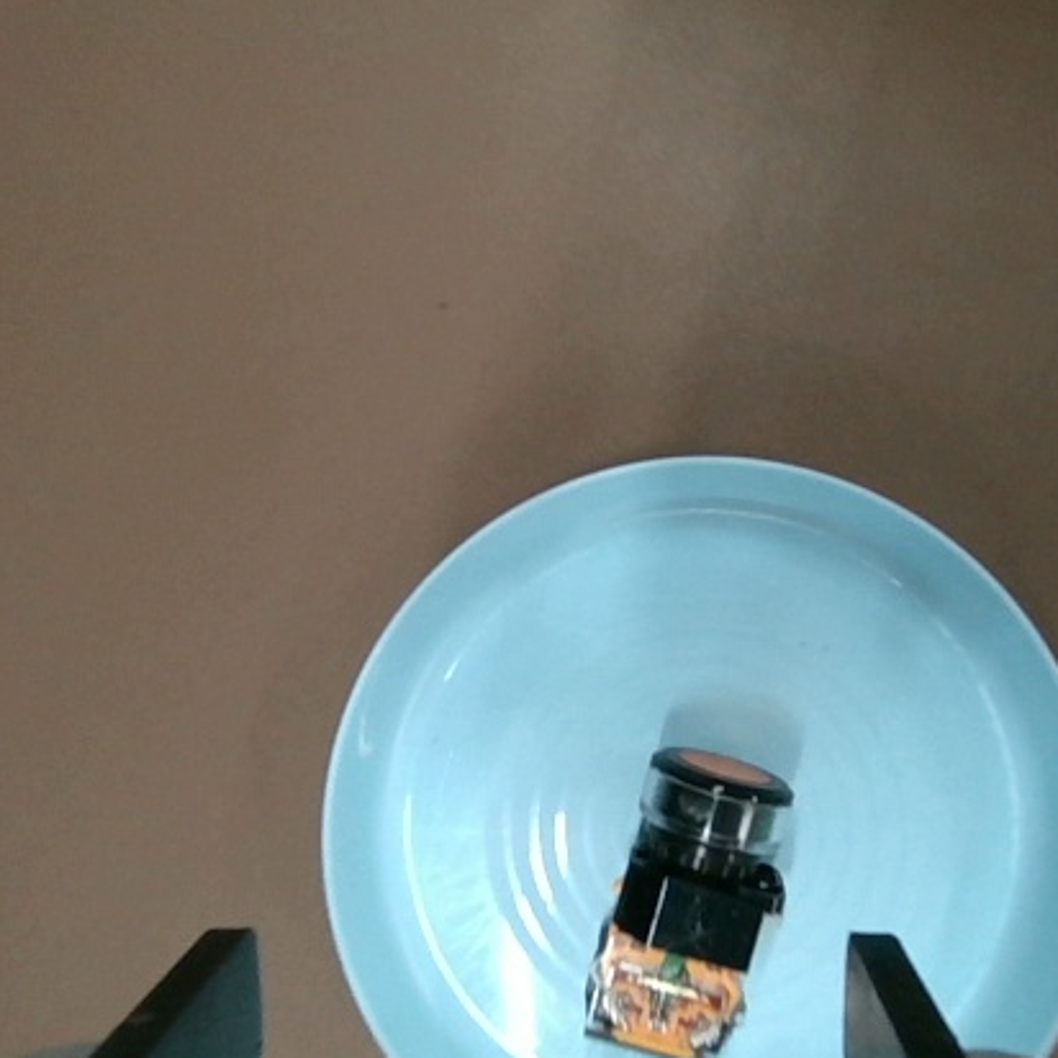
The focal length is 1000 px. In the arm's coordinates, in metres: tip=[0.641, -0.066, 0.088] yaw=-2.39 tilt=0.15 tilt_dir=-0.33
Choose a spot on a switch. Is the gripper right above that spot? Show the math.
Switch: at (689, 887)
Going straight down, the gripper lands at: (601, 874)
Gap right in the picture ≈ 0.023 m
Gap up in the picture ≈ 0.004 m
Picture right, in the arm's axes = (cos(yaw), sin(yaw)) = (cos(-2.39), sin(-2.39)) = (-0.731, -0.683)
Picture up, in the arm's axes = (-sin(yaw), cos(yaw)) = (0.683, -0.731)
Move = gap right × picture right + gap up × picture up = 0.023 × (-0.731, -0.683) + 0.004 × (0.683, -0.731) = (-0.014, -0.019) m
Target = tip + move = (0.641, -0.066) + (-0.014, -0.019) = (0.627, -0.085) m
Distance to move = √((-0.014)² + (-0.019)²) = 0.024 m
Lined up (within 0.02 m)? 0.024 ≥ 0.02, so no
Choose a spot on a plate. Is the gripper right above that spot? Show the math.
Plate: at (453, 756)
Going straight down, the gripper lands at: (601, 874)
Gap right in the picture ≈ -0.036 m
Gap up in the picture ≈ 0.031 m
Picture right, in the arm's axes = (cos(yaw), sin(yaw)) = (cos(-2.39), sin(-2.39)) = (-0.731, -0.683)
Picture up, in the arm's axes = (-sin(yaw), cos(yaw)) = (0.683, -0.731)
Move = gap right × picture right + gap up × picture up = -0.036 × (-0.731, -0.683) + 0.031 × (0.683, -0.731) = (0.047, 0.002) m
Target = tip + move = (0.641, -0.066) + (0.047, 0.002) = (0.688, -0.064) m
Distance to move = √(0.047² + 0.002²) = 0.047 m
Lined up (within 0.02 m)? 0.047 ≥ 0.02, so no
